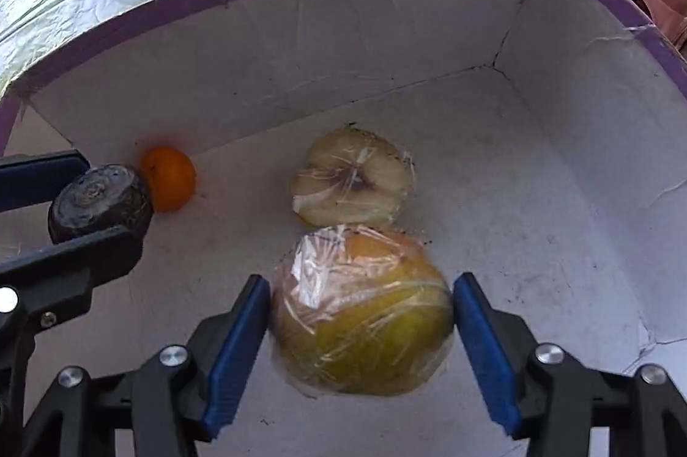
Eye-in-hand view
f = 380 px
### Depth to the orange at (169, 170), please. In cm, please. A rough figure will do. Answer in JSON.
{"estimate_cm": 19}

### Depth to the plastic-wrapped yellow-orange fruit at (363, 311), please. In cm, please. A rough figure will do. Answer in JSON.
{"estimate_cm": 10}

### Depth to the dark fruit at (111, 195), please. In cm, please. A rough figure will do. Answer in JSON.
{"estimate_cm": 10}

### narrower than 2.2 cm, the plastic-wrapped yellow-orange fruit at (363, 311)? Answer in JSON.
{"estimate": false}

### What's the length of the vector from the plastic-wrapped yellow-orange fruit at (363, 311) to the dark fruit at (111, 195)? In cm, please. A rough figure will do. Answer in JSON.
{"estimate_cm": 8}

